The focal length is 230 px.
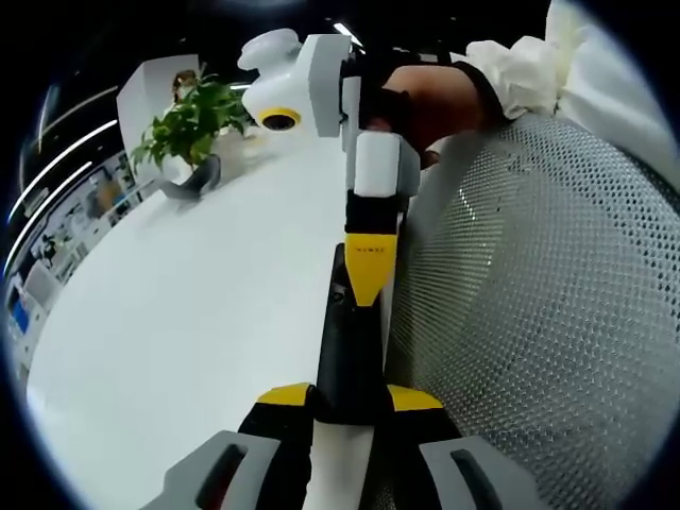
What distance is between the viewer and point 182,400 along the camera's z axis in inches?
4.47

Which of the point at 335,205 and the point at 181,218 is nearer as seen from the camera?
the point at 335,205

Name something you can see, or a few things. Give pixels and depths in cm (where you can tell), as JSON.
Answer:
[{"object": "white sleeve", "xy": [531, 64]}, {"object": "potted plant", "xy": [191, 122], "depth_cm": 34.6}, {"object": "black remote control", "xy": [349, 341], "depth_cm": 12.1}, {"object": "white column", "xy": [143, 90]}, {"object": "white table", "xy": [181, 308], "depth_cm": 18.1}]

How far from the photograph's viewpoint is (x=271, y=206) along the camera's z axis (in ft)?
1.04

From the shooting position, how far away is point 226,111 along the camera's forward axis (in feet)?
1.32

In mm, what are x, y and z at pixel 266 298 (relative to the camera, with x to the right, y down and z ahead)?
(-74, 21, 184)

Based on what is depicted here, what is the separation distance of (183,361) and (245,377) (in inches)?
2.67

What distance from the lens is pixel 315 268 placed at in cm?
20.6

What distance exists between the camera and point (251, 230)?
0.896 feet

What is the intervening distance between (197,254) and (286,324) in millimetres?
192

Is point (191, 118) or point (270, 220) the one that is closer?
point (270, 220)

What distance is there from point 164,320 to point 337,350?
19.6cm

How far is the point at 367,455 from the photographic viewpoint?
0.09 m

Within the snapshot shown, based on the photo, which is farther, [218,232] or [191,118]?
[191,118]

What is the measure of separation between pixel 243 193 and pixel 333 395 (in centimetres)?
41.2

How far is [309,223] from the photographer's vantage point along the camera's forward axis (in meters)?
0.27

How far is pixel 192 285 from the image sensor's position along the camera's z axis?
0.20 metres

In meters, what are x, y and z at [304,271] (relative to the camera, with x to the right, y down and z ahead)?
(-0.044, -0.003, 0.204)
